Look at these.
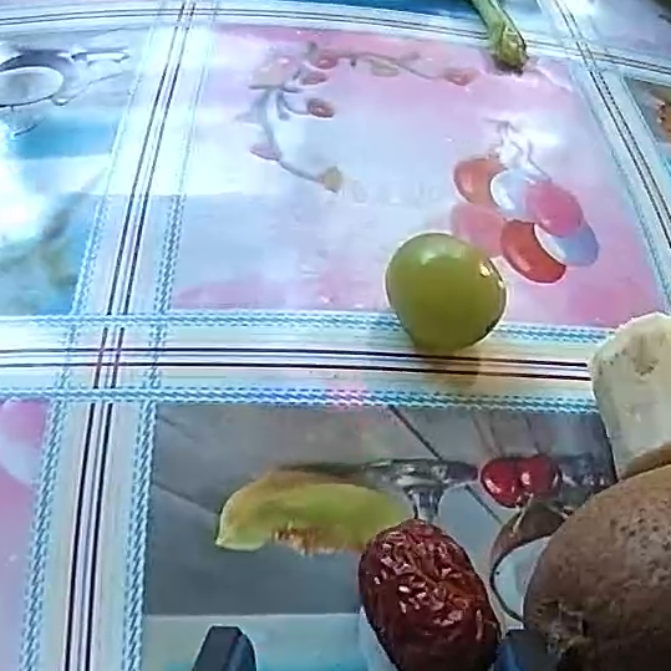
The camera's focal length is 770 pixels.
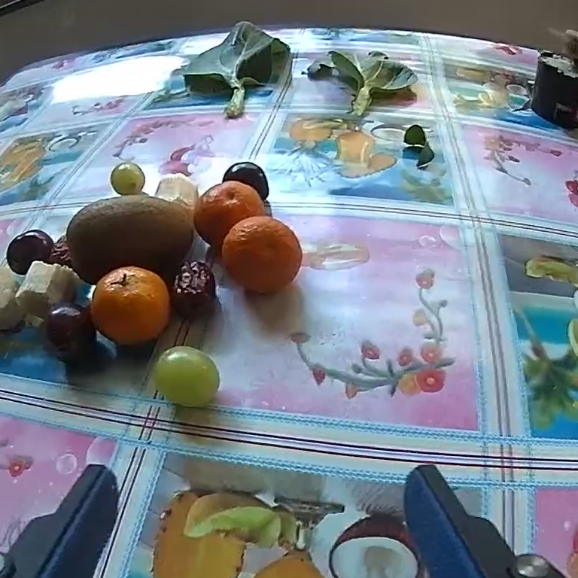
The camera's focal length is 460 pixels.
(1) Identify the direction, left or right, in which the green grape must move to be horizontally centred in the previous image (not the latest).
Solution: left
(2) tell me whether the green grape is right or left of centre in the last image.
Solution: left
